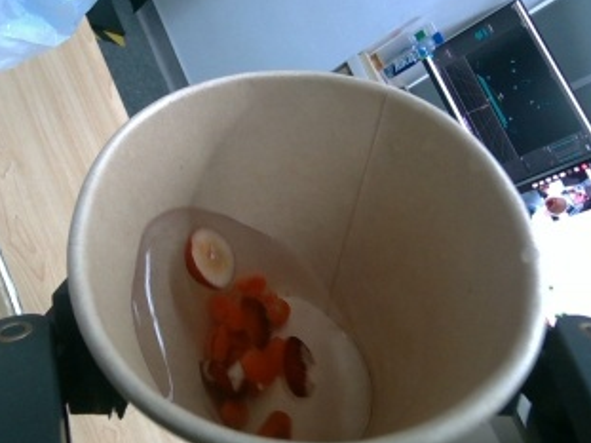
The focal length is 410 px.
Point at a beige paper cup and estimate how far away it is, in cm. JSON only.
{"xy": [312, 154], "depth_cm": 12.2}
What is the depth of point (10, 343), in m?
0.064
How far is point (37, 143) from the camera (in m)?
0.407
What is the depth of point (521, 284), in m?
0.071
